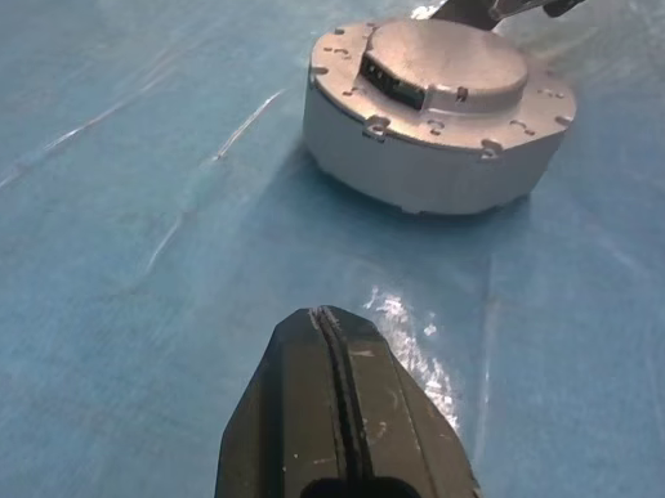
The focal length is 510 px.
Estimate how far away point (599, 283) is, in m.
0.173
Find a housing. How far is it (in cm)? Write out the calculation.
Pixel: (414, 158)
Edges: (306, 107), (568, 127)
Span in pixels = √((568 - 306)² + (127 - 107)²) = 263 px
Real span ≈ 8.9 cm
Distance = focal length · real span / span in pixels = 510 · 8.9 / 263 = 17.3 cm
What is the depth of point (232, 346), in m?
0.149
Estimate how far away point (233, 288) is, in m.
0.164
